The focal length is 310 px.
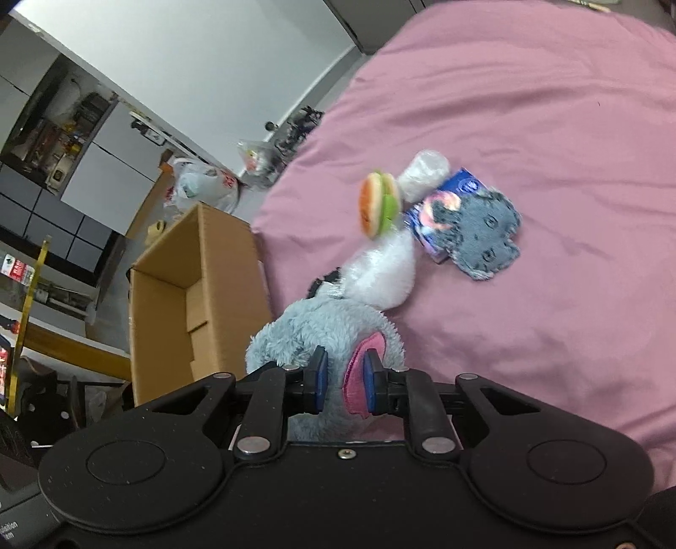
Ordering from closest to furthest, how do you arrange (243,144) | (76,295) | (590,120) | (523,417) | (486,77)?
1. (523,417)
2. (590,120)
3. (486,77)
4. (243,144)
5. (76,295)

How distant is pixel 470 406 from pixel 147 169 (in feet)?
8.08

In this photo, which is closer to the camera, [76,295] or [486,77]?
[486,77]

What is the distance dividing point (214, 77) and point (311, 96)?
46.8 centimetres

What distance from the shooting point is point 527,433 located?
5.5 cm

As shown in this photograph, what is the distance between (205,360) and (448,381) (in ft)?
0.93

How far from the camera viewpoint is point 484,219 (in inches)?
7.96

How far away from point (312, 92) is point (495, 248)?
4.473 ft

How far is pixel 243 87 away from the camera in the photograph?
3.480 ft

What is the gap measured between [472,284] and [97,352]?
0.97m

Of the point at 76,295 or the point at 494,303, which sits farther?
the point at 76,295

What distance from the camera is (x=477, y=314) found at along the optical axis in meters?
0.21

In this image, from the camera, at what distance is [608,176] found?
177 millimetres

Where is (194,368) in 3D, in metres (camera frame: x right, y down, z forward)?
(-0.191, 0.112, 0.352)

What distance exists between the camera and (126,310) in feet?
5.41

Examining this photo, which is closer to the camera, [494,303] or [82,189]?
[494,303]

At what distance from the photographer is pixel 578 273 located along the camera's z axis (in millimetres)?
174

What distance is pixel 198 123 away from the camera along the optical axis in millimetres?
1021

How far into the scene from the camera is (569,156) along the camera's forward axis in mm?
202

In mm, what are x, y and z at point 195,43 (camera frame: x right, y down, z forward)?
(-565, -881, 830)

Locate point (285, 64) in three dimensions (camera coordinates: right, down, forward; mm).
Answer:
(-264, -925, 1117)

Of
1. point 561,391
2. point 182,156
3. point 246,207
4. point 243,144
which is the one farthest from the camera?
point 182,156

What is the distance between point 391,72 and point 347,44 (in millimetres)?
1235
